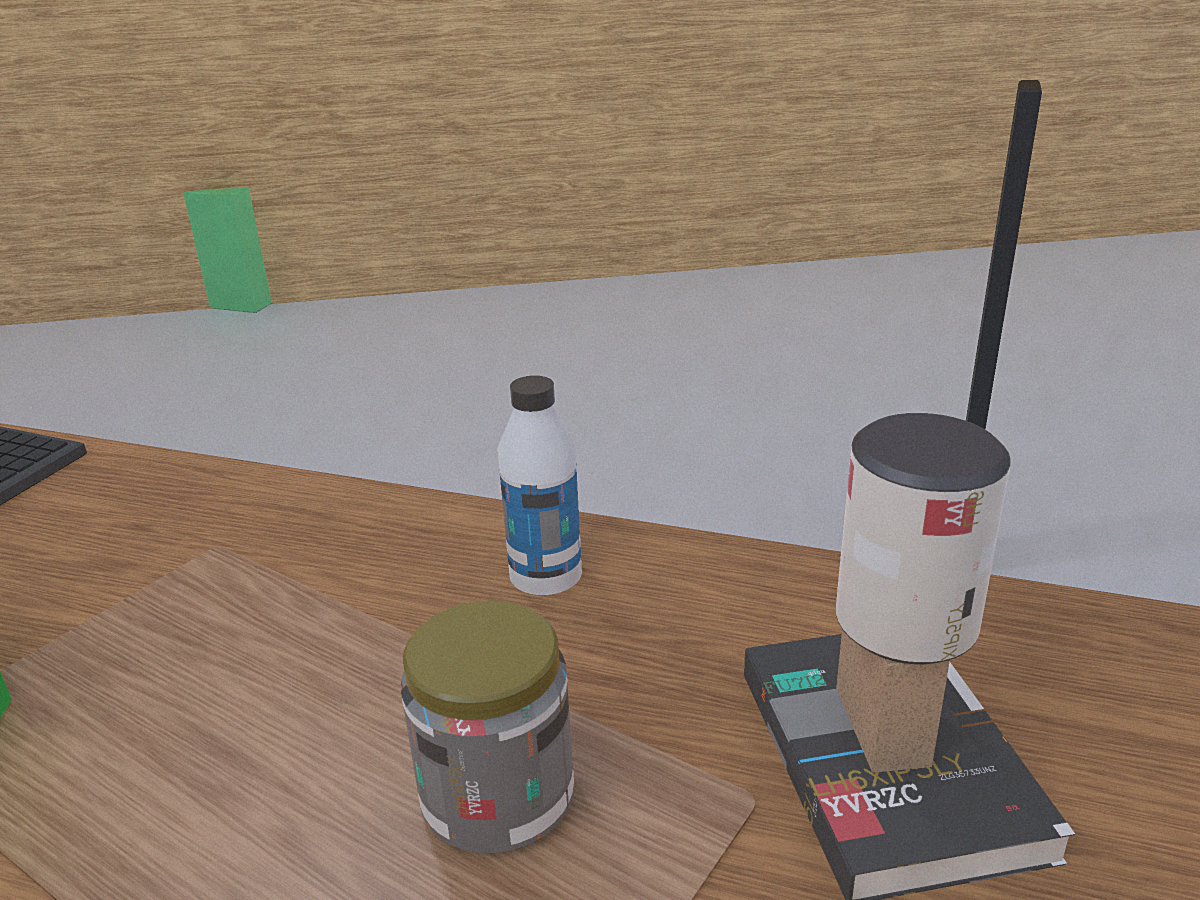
Question: Point 132,457 is how far from the camera?
Answer: Looks like 95.2 cm.

Question: Compare the depth of the bottle at 539,492 and the can at 920,535. Which is farther?
Answer: Looks like the bottle.

Question: which one closer to camera, point 768,173 or the book at 907,809?
Answer: The book at 907,809, it seems.

